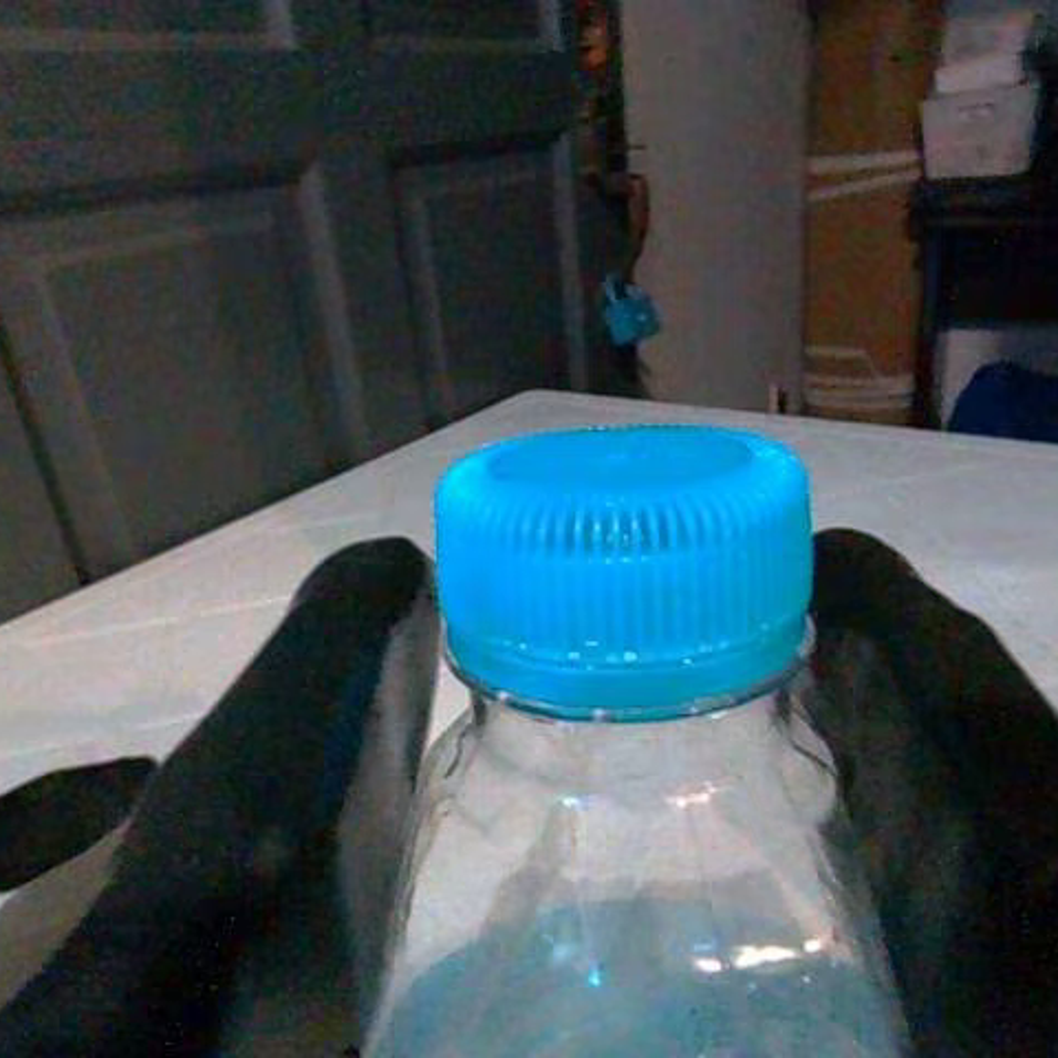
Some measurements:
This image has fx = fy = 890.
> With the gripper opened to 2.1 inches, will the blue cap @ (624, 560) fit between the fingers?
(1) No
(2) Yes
2
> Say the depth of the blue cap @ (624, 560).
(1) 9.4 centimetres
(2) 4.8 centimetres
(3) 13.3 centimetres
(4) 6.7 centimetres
4
